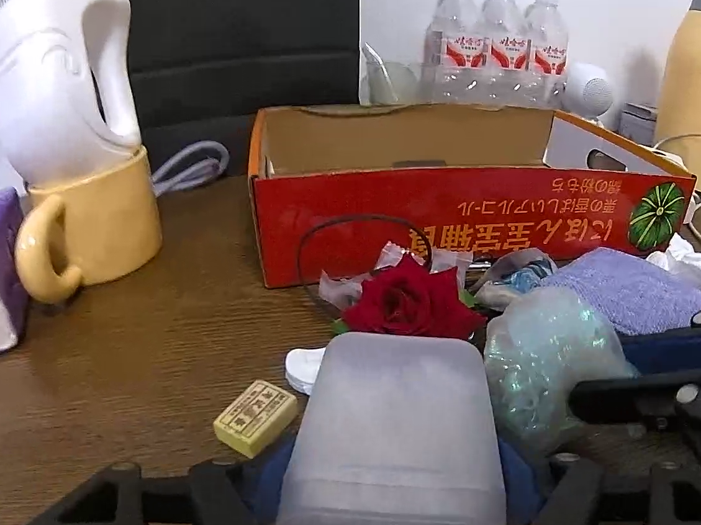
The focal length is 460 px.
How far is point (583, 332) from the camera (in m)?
0.157
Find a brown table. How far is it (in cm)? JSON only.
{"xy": [121, 355], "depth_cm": 21.7}
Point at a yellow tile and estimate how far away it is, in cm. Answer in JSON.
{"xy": [256, 417], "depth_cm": 17.6}
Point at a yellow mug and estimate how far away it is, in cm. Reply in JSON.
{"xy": [96, 225], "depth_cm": 25.2}
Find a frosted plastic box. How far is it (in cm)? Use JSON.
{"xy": [394, 436], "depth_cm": 12.7}
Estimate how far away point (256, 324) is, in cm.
24.4
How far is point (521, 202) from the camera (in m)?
0.272
